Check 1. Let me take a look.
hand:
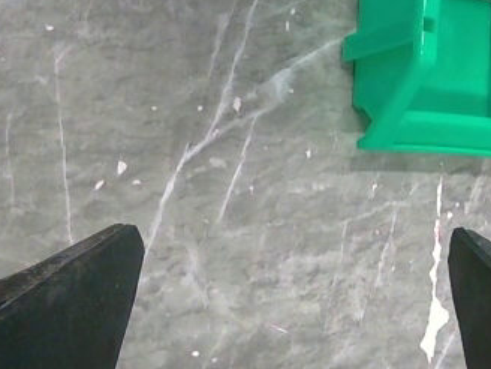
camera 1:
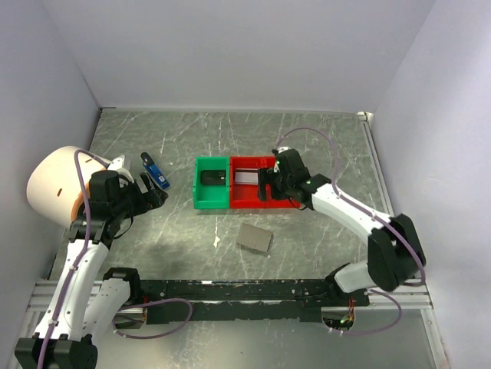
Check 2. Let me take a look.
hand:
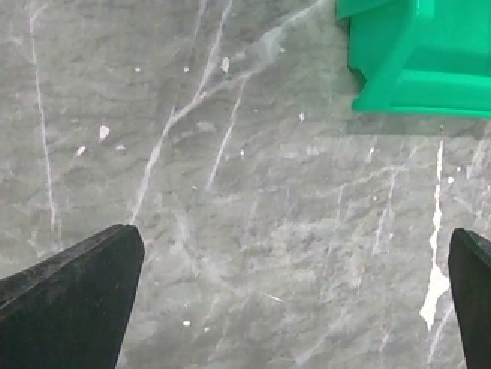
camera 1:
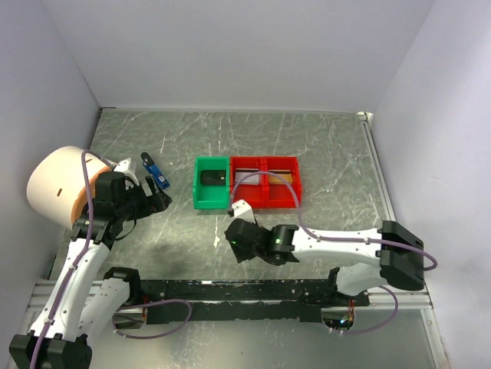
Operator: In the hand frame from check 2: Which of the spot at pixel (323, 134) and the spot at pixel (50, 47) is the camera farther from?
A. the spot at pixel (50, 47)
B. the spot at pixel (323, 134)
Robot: B. the spot at pixel (323, 134)
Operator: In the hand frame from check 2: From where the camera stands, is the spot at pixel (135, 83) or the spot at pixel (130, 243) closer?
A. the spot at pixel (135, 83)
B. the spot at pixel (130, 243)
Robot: B. the spot at pixel (130, 243)
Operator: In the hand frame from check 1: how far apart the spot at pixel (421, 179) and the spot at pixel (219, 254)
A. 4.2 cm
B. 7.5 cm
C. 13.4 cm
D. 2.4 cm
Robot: C. 13.4 cm
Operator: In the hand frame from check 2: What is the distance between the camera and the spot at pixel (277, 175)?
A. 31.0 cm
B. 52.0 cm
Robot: A. 31.0 cm
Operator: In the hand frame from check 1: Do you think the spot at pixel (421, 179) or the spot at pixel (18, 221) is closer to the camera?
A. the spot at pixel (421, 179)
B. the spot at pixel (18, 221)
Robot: B. the spot at pixel (18, 221)
